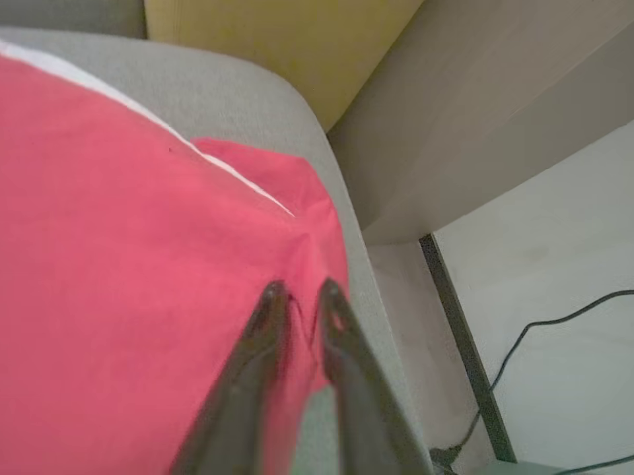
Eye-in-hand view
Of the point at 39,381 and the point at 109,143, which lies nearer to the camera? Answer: point at 39,381
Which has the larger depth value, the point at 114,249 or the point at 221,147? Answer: point at 221,147
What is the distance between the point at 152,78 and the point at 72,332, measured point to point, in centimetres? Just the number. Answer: 22.7
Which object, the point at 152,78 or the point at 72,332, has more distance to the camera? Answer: point at 152,78
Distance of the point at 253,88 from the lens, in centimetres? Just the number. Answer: 33.3
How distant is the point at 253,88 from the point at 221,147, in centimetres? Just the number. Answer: 11.6
